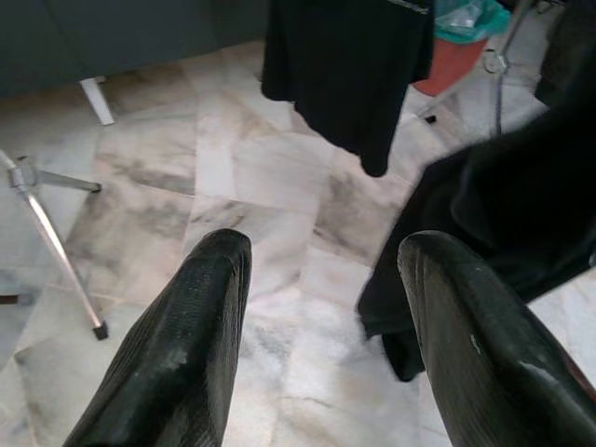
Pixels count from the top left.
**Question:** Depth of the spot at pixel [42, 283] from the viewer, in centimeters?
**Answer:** roughly 88.2 cm

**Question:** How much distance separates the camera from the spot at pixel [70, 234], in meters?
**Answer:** roughly 0.956 m

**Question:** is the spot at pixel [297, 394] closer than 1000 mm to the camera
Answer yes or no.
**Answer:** yes

